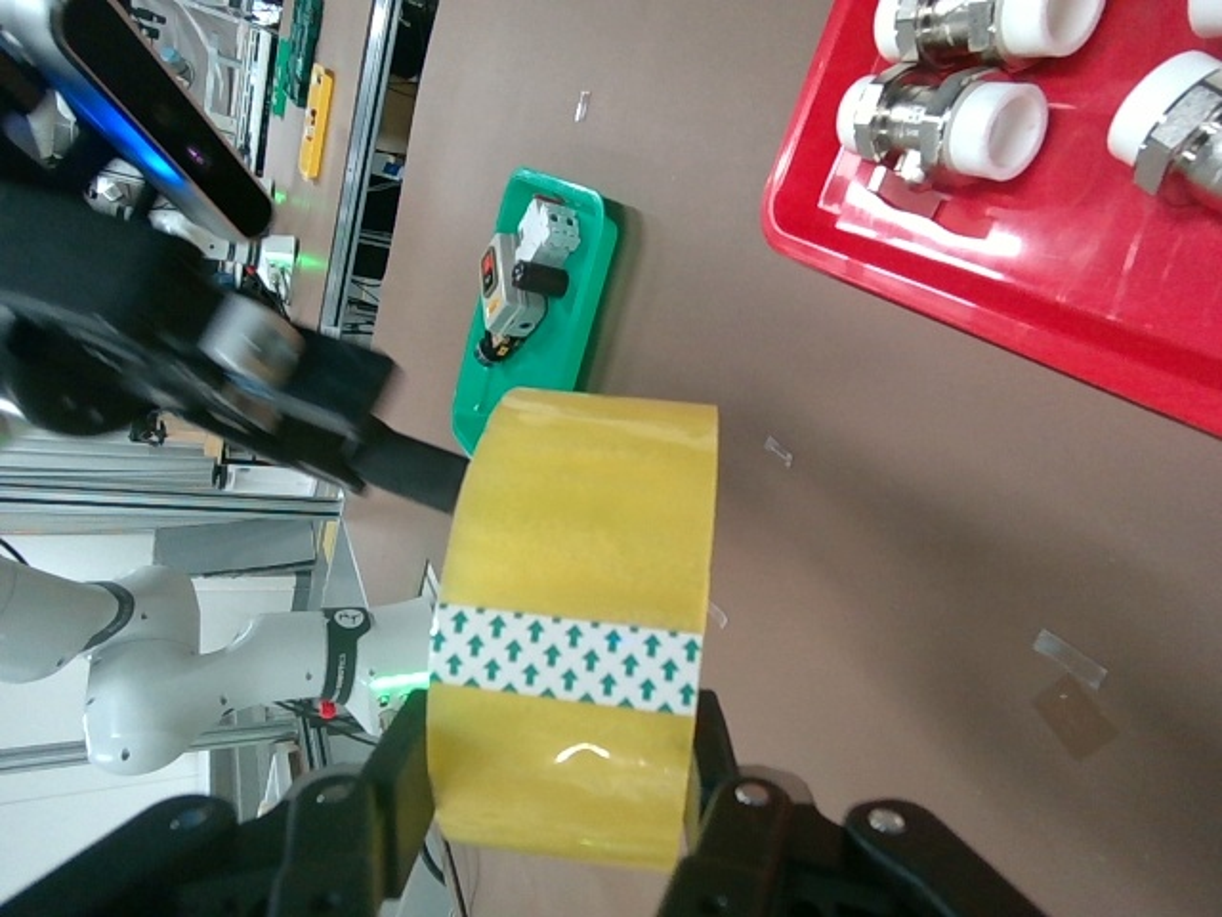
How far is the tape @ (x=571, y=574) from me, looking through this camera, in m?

0.140 meters

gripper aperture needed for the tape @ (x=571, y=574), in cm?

5.1 centimeters

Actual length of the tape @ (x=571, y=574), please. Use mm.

96 millimeters

